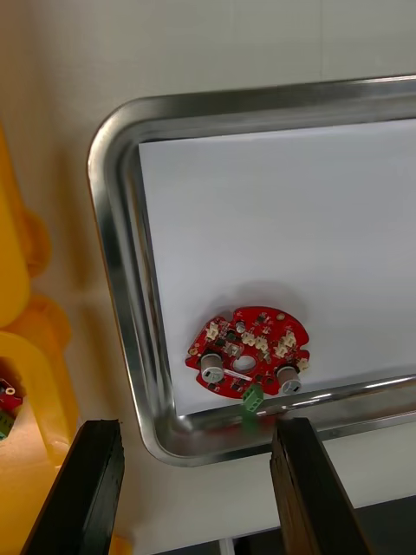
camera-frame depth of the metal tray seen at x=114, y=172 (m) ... 0.19
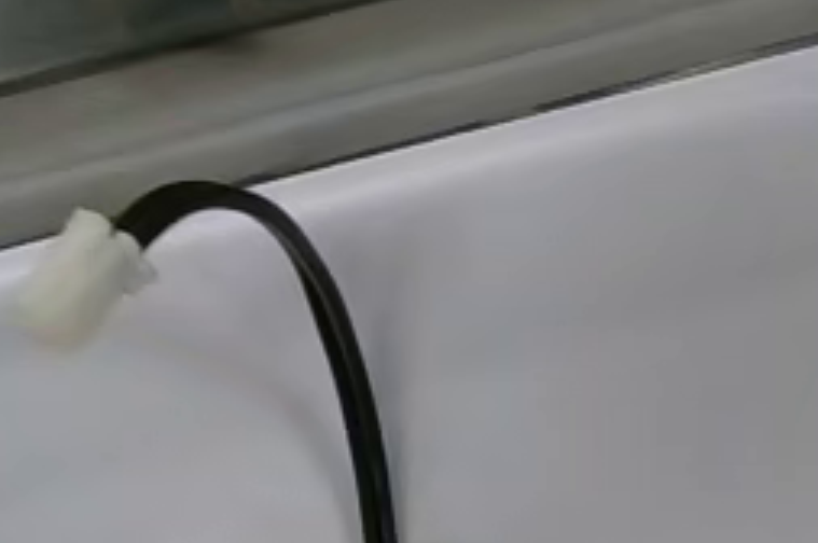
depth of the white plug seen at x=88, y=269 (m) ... 0.13
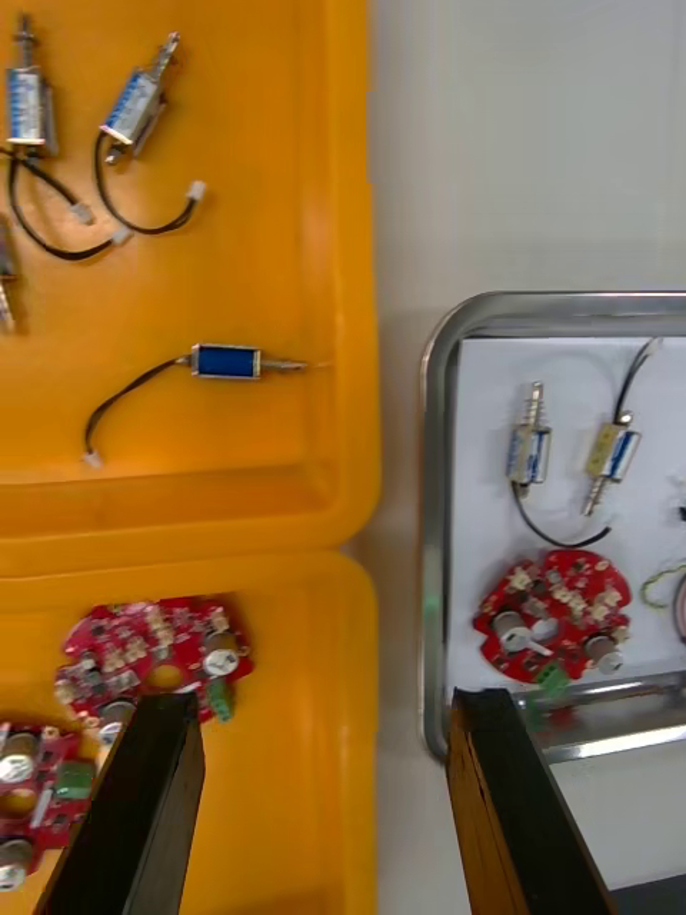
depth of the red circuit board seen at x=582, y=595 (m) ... 0.32
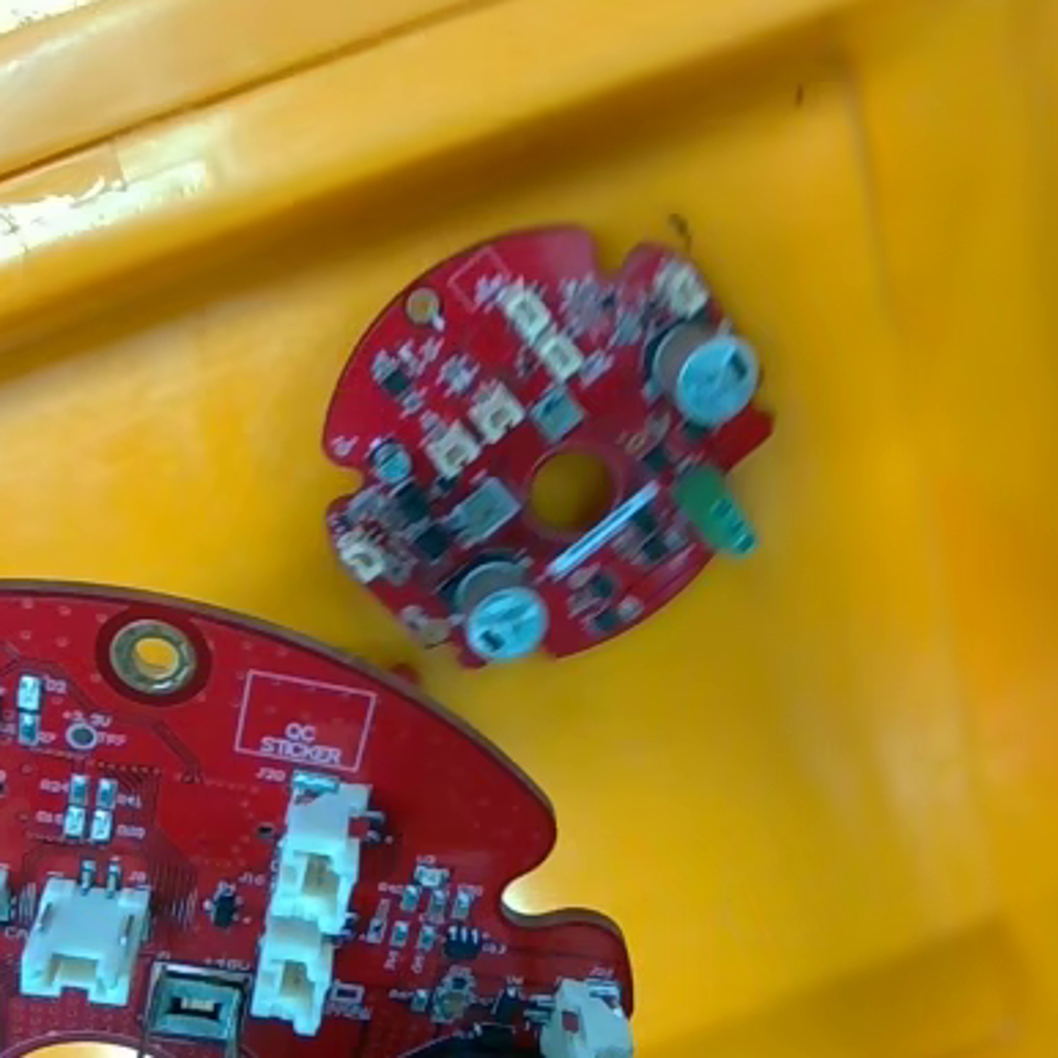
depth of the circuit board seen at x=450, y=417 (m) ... 0.21
